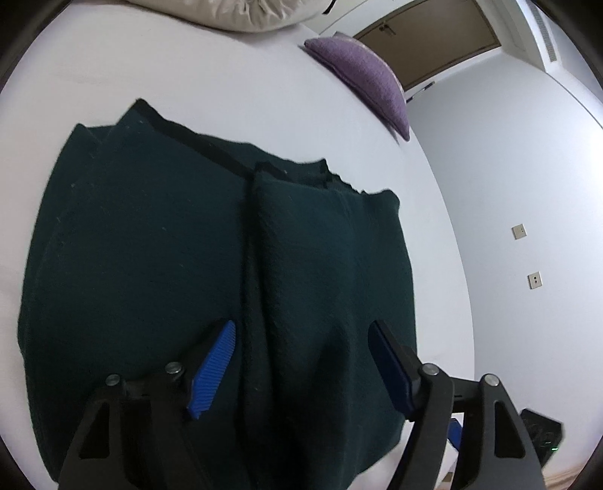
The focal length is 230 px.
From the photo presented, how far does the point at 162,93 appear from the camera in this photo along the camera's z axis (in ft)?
0.46

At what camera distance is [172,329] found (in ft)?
0.34

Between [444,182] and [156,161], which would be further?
[444,182]

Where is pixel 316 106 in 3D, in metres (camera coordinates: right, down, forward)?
(0.022, -0.253, 0.320)

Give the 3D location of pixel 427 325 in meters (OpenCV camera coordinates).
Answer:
(0.213, 0.111, 0.345)

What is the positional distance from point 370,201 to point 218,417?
0.22 metres

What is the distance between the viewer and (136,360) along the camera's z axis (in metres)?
0.09

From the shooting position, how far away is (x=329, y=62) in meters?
0.46

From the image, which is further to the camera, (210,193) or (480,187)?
(480,187)

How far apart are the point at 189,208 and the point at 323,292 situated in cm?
10.1

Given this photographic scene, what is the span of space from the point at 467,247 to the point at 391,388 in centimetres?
165.9

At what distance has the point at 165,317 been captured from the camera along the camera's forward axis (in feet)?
0.34

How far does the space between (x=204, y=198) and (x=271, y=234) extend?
0.05 meters

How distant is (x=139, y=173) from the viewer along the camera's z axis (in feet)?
0.36

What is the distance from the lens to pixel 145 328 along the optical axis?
9.3cm

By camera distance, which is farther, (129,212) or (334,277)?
(334,277)

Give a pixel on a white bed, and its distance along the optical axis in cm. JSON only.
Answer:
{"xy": [234, 91], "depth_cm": 20.4}

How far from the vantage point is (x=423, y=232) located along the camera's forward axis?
0.46 meters
